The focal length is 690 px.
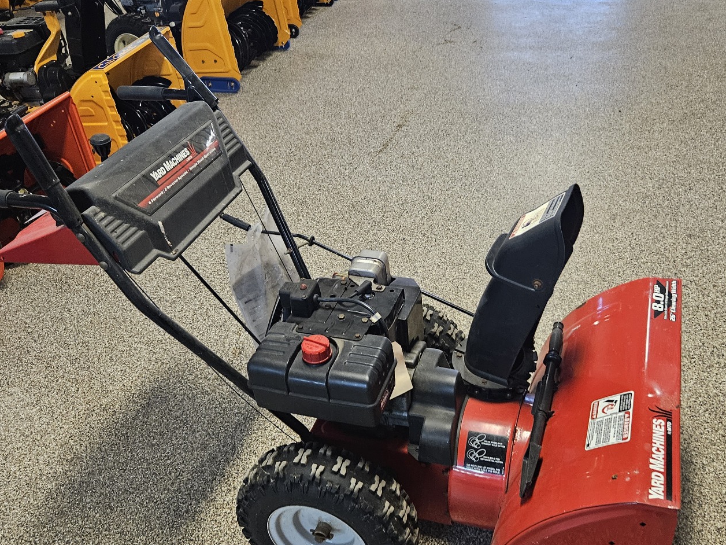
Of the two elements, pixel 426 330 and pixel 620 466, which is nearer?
pixel 620 466

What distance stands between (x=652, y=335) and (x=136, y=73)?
308 cm

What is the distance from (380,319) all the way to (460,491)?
0.39 m

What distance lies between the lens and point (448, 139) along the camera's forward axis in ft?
11.7

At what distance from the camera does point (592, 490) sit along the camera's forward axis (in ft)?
3.32

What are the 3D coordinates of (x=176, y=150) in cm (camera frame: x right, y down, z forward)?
(-36, -23, 135)

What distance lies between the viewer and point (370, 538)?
132 cm

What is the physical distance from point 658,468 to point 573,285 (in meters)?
1.44

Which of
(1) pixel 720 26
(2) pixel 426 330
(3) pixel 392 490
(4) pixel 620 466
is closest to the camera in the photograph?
(4) pixel 620 466

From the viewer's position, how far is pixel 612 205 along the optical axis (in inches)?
112

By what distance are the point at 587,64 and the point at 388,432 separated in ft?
11.7

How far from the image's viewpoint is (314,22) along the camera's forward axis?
556cm

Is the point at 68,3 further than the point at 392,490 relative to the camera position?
Yes

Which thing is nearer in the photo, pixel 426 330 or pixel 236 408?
pixel 426 330

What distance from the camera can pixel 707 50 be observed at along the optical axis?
4292mm

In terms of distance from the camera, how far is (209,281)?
2.66 m

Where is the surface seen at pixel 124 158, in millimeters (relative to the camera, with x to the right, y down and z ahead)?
(-431, -206, 1290)

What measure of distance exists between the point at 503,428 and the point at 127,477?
1.09 m

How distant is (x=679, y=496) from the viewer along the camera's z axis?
934mm

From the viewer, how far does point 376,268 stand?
151cm

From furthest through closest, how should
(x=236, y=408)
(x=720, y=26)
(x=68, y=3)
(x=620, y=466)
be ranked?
(x=720, y=26)
(x=68, y=3)
(x=236, y=408)
(x=620, y=466)

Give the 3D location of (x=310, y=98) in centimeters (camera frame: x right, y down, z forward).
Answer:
(-31, -103, 419)

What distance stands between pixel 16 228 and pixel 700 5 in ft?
15.8
